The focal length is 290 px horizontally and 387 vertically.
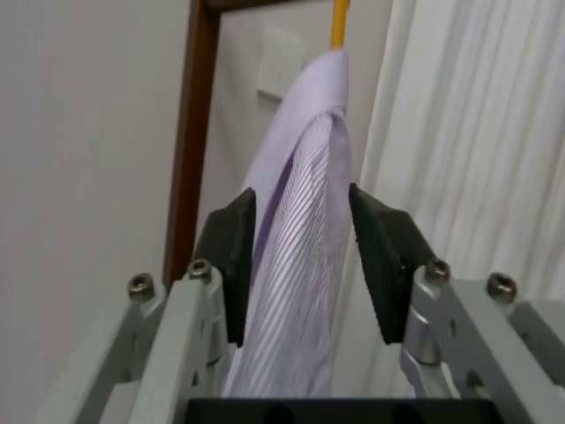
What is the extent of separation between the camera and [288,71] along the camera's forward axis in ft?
1.988

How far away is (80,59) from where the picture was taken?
43.8cm

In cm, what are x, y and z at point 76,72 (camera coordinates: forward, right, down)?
(43.9, -31.5, -16.4)

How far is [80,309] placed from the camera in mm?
494

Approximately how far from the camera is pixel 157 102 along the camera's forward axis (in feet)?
1.637

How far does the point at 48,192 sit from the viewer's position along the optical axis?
1.455 ft

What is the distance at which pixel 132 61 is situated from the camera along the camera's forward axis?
0.470 meters

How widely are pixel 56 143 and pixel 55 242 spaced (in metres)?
0.119

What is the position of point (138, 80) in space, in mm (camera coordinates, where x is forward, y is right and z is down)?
(479, -239, -168)

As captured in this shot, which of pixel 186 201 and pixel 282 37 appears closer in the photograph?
pixel 186 201

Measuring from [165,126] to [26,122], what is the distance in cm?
19.5

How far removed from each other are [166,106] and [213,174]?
127mm

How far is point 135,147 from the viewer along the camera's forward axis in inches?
19.31

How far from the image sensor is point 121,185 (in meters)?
0.488

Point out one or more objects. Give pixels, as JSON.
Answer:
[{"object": "shirt", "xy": [300, 309]}]

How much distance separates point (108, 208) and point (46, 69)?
0.575 feet
